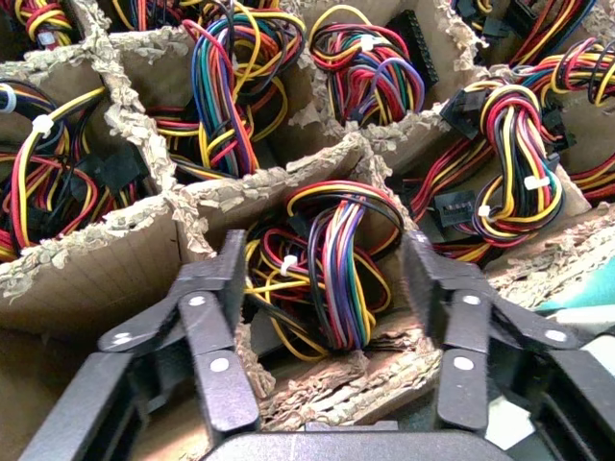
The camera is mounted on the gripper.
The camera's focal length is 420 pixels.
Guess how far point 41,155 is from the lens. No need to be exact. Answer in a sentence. It's about 8 inches away.
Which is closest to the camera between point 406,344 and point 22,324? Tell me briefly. Looks like point 406,344.
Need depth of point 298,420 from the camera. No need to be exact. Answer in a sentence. It's 6 inches away.
